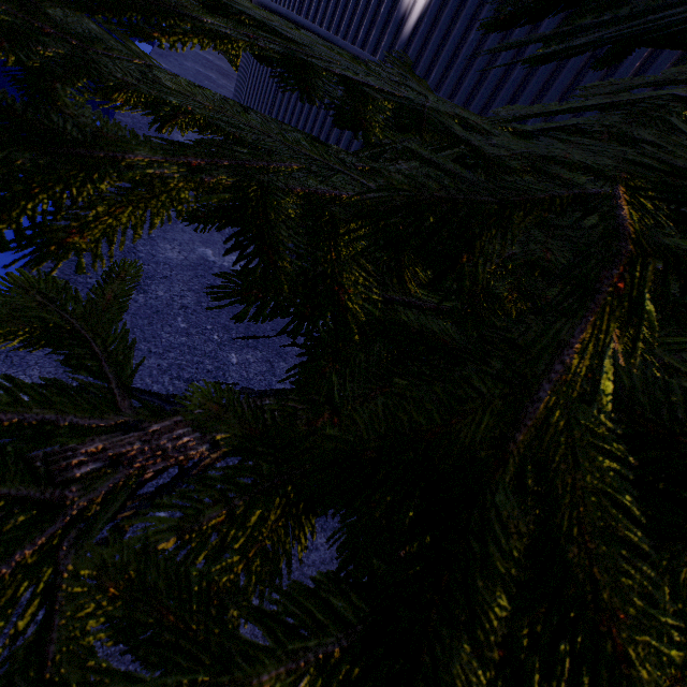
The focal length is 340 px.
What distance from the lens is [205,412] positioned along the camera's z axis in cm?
73

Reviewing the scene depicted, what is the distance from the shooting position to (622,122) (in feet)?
5.15

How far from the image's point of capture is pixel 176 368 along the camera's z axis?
3201 mm

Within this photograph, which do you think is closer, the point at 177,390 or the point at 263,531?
the point at 263,531

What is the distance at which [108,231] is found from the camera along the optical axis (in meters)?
0.58

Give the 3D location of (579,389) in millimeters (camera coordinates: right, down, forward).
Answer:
(395, 76, 576)

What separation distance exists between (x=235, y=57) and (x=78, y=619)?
68.1 feet

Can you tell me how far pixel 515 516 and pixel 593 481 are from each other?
138mm

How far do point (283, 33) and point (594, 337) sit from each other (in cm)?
130

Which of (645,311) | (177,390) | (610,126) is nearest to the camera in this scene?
(645,311)

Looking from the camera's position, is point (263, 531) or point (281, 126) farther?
point (281, 126)

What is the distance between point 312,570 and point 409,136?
3.01 m

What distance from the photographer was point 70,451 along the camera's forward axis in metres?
0.63

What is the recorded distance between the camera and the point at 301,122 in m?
4.77

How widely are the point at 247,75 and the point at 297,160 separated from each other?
266 inches

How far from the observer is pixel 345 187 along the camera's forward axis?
1.01 m

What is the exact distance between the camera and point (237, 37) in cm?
90

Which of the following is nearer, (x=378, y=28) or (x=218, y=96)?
(x=218, y=96)

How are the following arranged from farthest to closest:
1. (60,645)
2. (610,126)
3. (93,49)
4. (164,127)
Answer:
(610,126), (93,49), (164,127), (60,645)

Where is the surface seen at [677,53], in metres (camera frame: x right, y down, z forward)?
(2.49, -2.16, 2.55)

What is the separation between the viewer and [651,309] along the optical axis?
64cm

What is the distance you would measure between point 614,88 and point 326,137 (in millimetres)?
3183

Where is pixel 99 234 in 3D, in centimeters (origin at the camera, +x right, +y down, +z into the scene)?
(-40, -18, 57)
